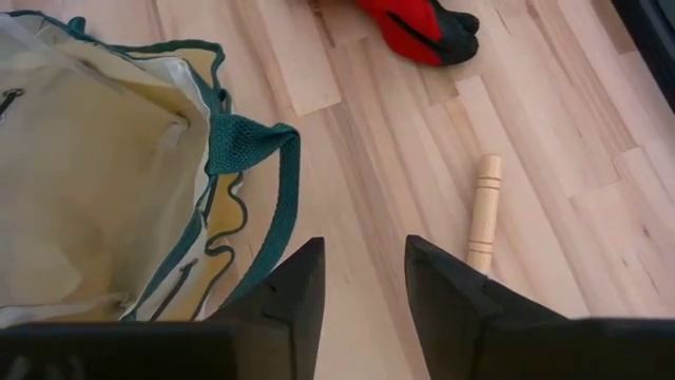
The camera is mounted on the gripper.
Operator: What's the camera depth reading for the spot at pixel x=449, y=231?
Robot: The spot at pixel x=449, y=231 sits about 0.277 meters away.
Operator: Find the distance between the spot at pixel x=504, y=195 and the camera.
Robot: Depth: 0.278 meters.
Operator: From this vantage point, how far off is the spot at pixel x=482, y=257?
Robot: About 0.258 meters from the camera.
Operator: Calculate the distance from the spot at pixel x=504, y=195 to the spot at pixel x=482, y=257.
Robot: The distance is about 0.057 meters.
Operator: Does the spot at pixel x=470, y=190 fall at a range of less than 0.6 meters from the camera?
Robot: Yes
